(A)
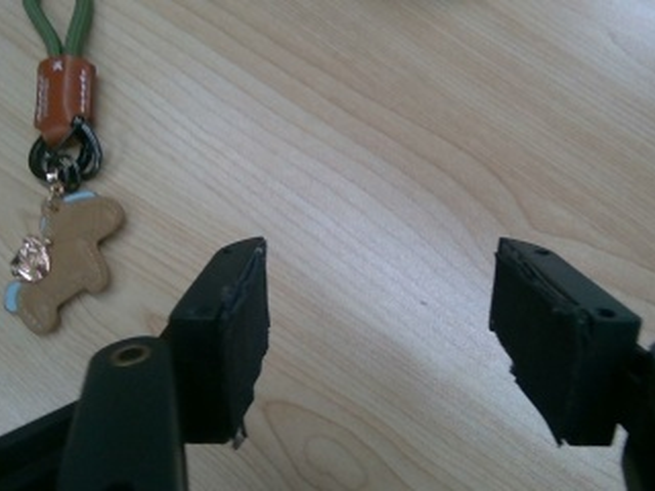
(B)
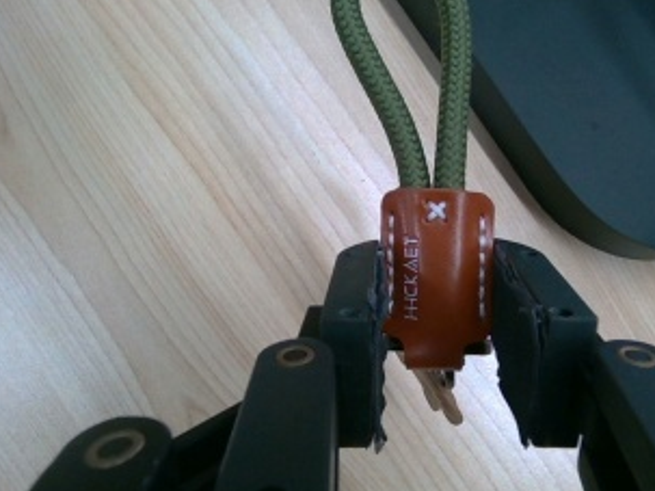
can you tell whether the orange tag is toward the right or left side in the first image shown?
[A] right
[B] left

B

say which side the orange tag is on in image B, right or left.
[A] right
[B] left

A

